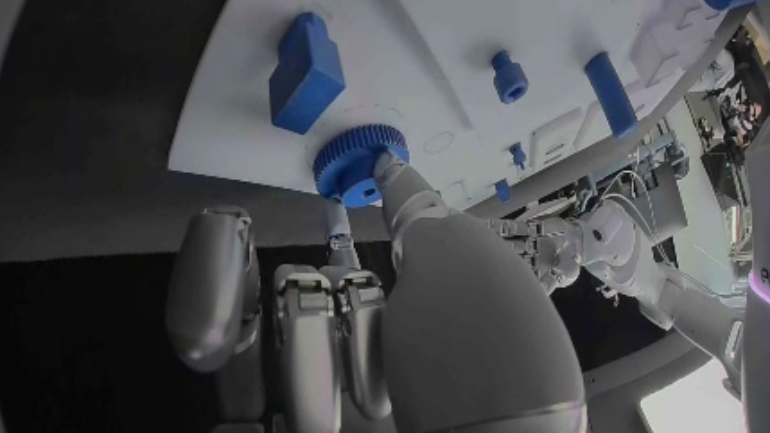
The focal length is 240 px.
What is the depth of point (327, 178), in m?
0.131
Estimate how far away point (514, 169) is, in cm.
28.6
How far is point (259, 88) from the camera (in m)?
0.076
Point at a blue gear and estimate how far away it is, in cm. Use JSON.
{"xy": [343, 166], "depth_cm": 12.7}
